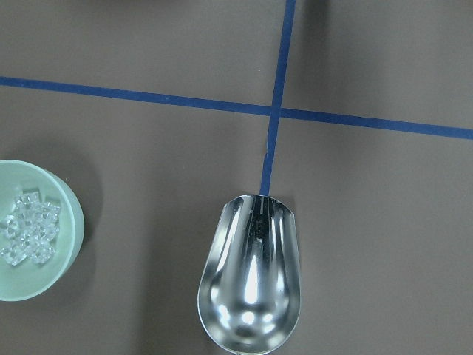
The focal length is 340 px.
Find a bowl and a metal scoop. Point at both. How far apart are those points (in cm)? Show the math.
Bowl: at (25, 280), depth ≈ 36.4 cm
Metal scoop: at (248, 297), depth ≈ 33.9 cm
Offset in the image plane ≈ 23.8 cm
Depth offset = 36.4 - 33.9 = 2.5 cm
Distance = √(offset in the image plane² + depth offset²) = √(23.8² + 2.5²) = 23.9 cm
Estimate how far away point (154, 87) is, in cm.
37.7
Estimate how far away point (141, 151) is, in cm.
37.8
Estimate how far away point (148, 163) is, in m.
0.38
